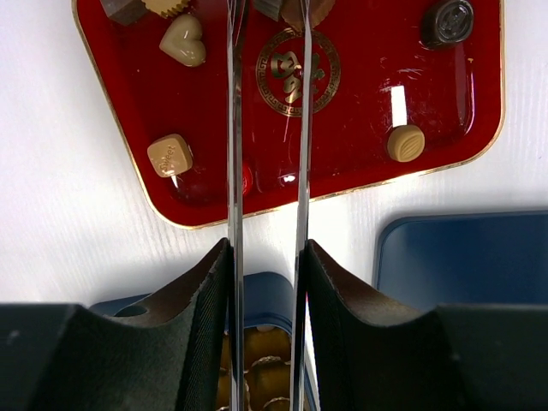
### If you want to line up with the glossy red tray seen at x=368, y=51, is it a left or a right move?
Right, that's it.

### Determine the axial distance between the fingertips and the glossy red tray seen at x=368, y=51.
Close to 132 millimeters.

